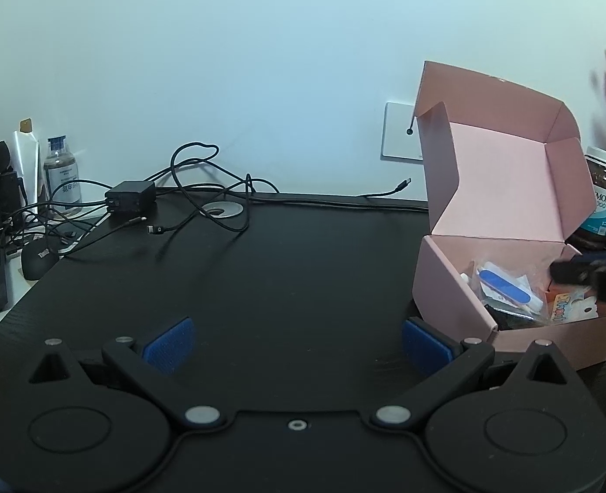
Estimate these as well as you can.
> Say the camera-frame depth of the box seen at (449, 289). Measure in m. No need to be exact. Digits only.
0.20
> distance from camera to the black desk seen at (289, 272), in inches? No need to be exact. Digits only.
12
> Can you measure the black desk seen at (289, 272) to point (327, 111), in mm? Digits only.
301
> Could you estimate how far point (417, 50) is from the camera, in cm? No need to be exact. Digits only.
44
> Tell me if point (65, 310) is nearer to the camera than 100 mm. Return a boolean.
false
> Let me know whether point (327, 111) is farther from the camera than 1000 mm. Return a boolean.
false
